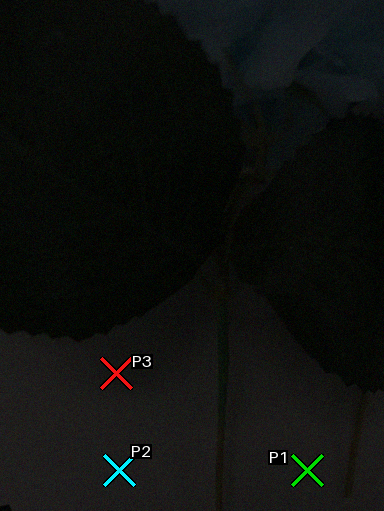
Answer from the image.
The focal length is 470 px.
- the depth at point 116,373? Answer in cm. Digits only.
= 18.8
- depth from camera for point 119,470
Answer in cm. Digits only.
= 18.3
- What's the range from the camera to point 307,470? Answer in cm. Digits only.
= 18.3
